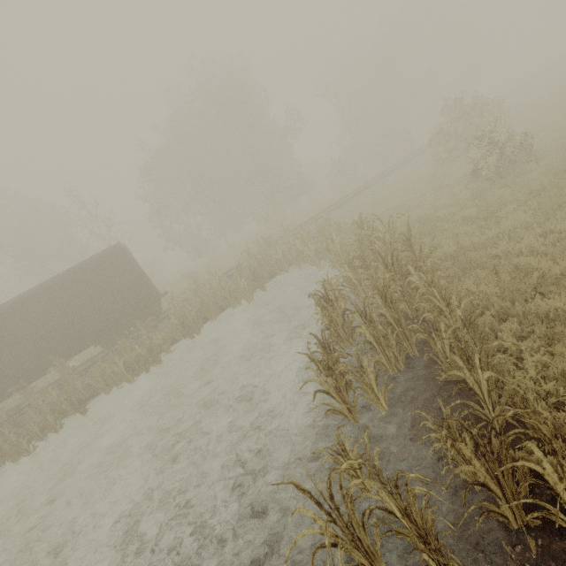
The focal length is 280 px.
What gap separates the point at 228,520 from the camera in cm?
497

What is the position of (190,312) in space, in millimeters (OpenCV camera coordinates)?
(-4577, 1467, 14016)

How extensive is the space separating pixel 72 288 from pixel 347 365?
14845 millimetres

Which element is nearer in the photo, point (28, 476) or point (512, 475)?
point (512, 475)

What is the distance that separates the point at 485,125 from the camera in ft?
51.9

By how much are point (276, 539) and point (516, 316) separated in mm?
5730

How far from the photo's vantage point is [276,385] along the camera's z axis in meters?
7.59

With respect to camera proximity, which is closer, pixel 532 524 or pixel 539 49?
pixel 532 524

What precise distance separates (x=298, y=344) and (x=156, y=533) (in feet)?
17.4

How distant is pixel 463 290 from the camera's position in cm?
618

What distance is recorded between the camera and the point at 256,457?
5.84 m

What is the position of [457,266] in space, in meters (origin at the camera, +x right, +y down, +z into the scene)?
(4.45, -0.42, 7.21)

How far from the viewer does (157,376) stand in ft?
40.6

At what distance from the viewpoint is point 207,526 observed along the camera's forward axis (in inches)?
200

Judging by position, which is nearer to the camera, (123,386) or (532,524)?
(532,524)

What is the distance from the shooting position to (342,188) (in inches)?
1134

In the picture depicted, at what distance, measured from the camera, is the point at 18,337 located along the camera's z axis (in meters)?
13.4

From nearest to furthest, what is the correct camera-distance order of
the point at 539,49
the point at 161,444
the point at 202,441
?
the point at 202,441 < the point at 161,444 < the point at 539,49

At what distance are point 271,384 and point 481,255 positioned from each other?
639cm

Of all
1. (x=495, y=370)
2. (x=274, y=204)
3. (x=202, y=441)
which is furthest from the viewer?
(x=274, y=204)

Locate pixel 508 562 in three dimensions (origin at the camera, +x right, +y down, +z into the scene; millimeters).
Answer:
(2335, 2903, 2936)
